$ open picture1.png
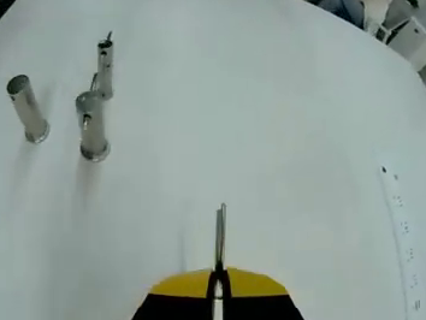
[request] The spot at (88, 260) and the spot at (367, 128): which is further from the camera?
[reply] spot at (367, 128)
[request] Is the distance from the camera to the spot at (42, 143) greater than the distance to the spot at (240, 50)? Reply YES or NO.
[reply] NO.
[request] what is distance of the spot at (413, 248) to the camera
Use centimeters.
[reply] 28.4
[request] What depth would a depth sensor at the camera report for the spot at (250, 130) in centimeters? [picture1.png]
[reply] 27.1
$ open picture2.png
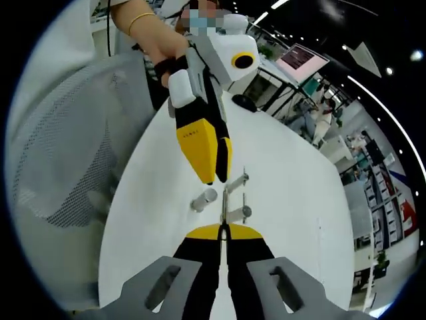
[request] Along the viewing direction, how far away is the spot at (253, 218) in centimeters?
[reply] 27.5
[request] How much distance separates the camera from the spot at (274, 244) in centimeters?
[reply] 26.2
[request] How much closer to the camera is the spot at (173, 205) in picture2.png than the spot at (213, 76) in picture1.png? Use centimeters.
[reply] 7.3
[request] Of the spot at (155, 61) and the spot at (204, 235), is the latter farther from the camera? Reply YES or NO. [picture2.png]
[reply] NO.
